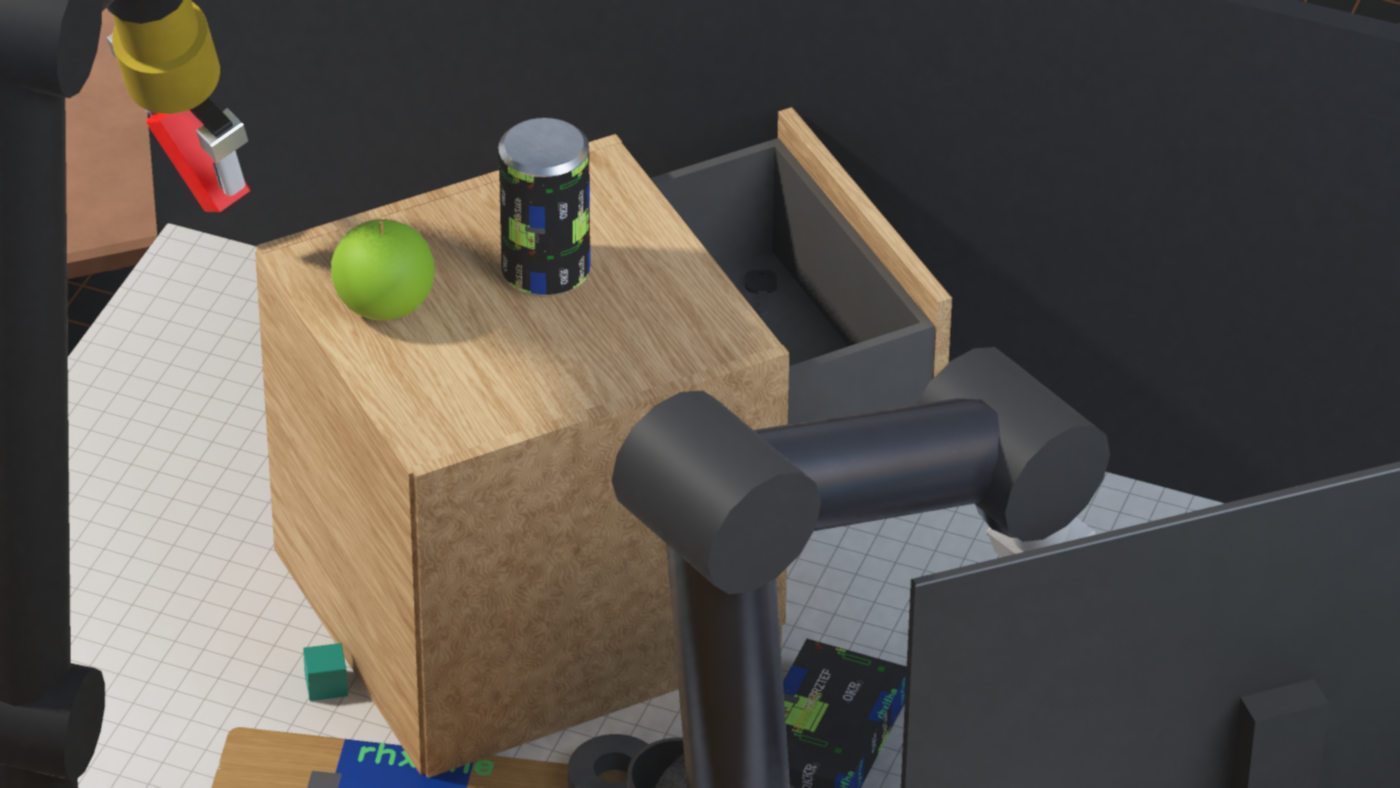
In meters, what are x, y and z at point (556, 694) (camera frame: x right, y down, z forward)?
(-0.108, 0.226, 3.843)

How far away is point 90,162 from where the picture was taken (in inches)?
184.07

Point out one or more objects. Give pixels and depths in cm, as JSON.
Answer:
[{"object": "can", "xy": [544, 206], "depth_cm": 371.7}]

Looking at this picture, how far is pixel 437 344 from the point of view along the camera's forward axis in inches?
147.17

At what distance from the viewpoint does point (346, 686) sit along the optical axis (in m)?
3.890

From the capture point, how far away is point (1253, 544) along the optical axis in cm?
341.5

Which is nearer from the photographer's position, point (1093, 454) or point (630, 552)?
point (1093, 454)

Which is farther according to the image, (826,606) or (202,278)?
(202,278)

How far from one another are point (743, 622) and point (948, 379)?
23.3cm

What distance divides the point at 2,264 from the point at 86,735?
1.320 feet

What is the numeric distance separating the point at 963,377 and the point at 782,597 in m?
0.481

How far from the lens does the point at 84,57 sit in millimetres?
3379

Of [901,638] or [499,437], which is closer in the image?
[499,437]

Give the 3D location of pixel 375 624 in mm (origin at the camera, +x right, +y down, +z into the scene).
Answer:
(-242, 172, 3824)

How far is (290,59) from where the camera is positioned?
414.7cm

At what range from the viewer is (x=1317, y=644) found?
3.503 metres

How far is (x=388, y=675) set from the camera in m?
3.833

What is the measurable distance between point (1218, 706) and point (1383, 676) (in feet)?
0.414
